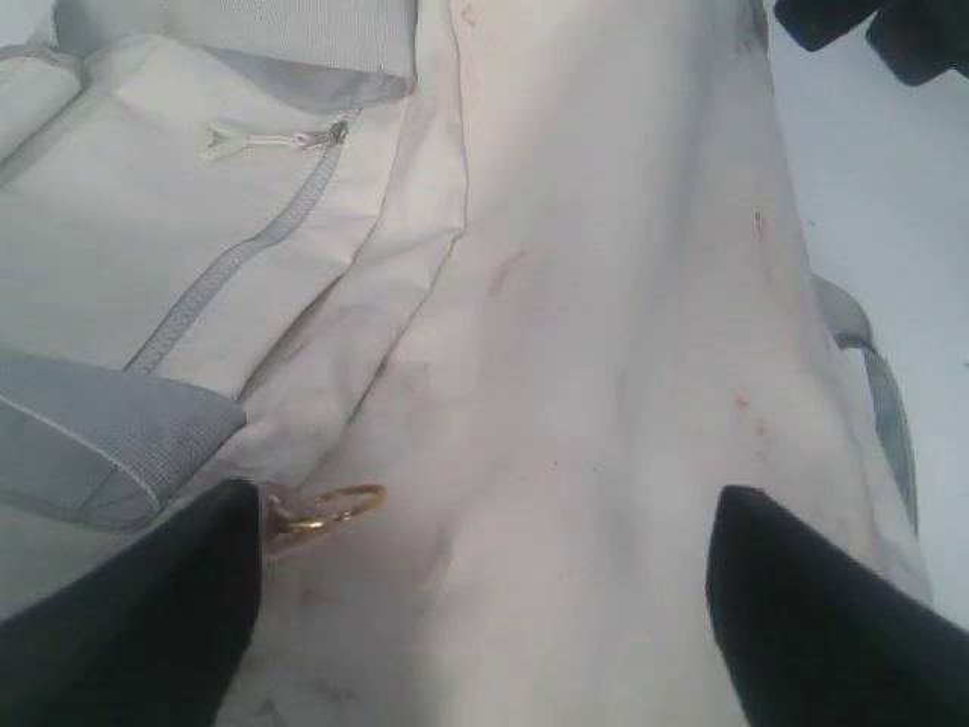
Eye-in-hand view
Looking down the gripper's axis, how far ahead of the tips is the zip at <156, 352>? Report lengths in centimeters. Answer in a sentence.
Along where the gripper points, the separation between its tips and the zip at <156, 352> is 13.8 cm.

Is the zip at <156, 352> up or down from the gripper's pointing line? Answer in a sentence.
For pointing at the zip at <156, 352>, the required vertical shift in the end effector's frame is down.

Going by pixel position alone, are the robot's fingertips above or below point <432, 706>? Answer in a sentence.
In the photo, the robot's fingertips are above point <432, 706>.

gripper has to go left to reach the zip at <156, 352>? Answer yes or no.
yes

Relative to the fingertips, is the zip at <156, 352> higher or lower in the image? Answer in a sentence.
The zip at <156, 352> is higher in the image.

